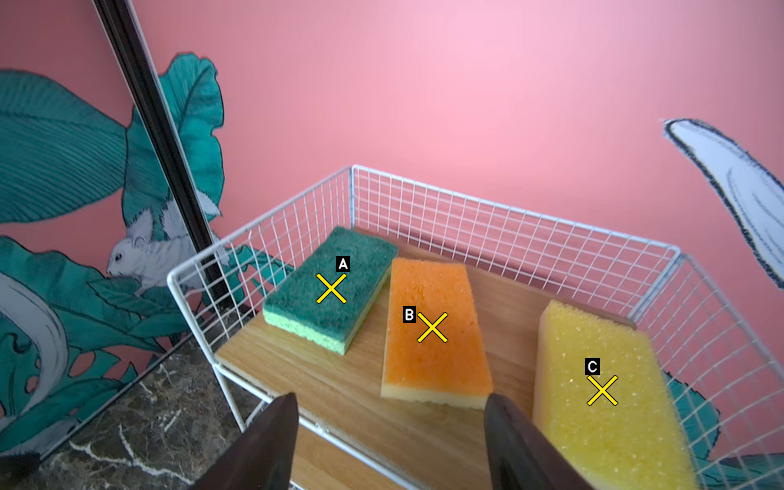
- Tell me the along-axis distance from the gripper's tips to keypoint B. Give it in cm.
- Roughly 9.2 cm.
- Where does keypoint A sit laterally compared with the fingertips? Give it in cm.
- Left: 4.3 cm.
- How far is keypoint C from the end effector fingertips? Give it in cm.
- Roughly 15.1 cm.
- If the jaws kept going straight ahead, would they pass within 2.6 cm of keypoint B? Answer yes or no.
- No.
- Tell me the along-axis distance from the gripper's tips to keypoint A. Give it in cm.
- Roughly 12.3 cm.
